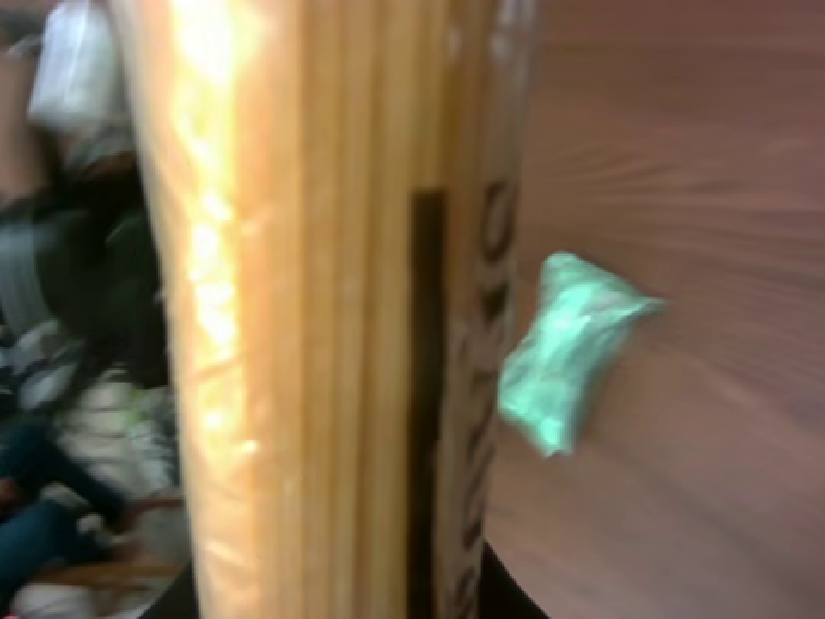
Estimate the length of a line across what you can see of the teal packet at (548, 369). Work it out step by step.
Physical size ≈ 13.0 cm
Endpoints: (515, 423), (609, 273)
Apparent size = √((609 - 515)² + (423 - 273)²) = 177 px
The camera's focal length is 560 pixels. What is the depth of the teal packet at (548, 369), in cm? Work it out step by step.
Distance = focal length · physical size / apparent size = 560 · 13.0 / 177 = 41.1 cm
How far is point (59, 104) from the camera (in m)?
0.199
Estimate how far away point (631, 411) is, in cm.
38.2
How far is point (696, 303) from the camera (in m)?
0.369
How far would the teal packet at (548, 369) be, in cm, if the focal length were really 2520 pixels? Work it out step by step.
Distance = focal length · physical size / apparent size = 2520 · 13.0 / 177 = 185.1 cm
